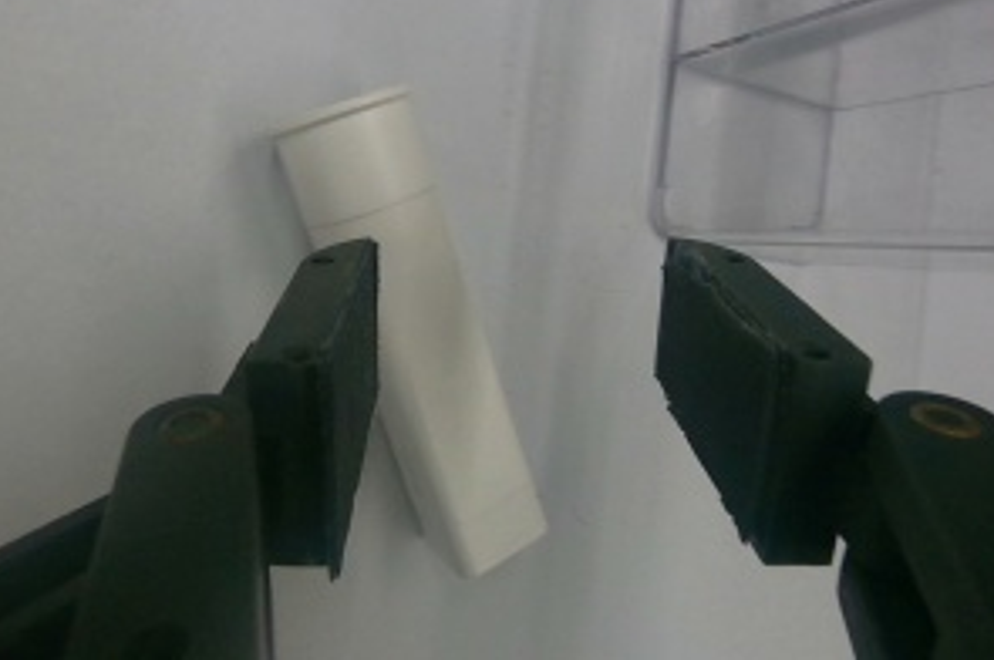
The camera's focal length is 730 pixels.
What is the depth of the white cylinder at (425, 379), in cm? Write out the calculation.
Physical size ~ 8.7 cm
Edges: (336, 105), (486, 566)
Size in pixels = sqrt((486 - 336)**2 + (566 - 105)**2) = 485 px
Depth = focal length * physical size / size in pixels = 730 * 8.7 / 485 = 13.1 cm
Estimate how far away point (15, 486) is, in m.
0.124
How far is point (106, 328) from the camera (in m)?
0.129
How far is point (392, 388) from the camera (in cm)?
12.9
